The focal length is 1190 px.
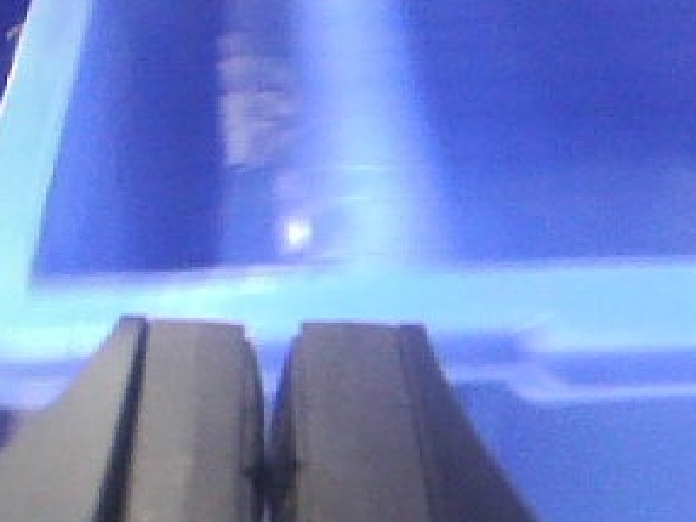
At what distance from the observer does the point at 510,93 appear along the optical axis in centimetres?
59.5

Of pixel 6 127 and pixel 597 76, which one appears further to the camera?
pixel 597 76

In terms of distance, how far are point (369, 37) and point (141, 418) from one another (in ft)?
1.784

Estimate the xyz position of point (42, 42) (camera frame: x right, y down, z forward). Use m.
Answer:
(-0.084, -0.060, 0.321)

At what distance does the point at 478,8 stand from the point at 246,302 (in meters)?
0.440

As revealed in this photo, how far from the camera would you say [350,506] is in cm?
9.4

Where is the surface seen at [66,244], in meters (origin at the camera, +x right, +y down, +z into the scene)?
(-0.069, -0.004, 0.289)

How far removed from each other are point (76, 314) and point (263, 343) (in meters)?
0.039

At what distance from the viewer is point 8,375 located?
0.242 meters

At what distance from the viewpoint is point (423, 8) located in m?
0.653

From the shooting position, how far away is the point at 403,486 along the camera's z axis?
0.097m

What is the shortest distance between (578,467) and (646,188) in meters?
0.287

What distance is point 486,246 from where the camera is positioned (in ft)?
1.677

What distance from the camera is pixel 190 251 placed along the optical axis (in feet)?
1.640

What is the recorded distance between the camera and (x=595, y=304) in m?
0.249

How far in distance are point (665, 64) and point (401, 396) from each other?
538 mm

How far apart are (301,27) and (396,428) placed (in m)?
0.556

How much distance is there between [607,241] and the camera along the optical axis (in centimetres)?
51.5

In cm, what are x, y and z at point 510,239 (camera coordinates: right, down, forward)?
(6.8, -1.0, 51.6)
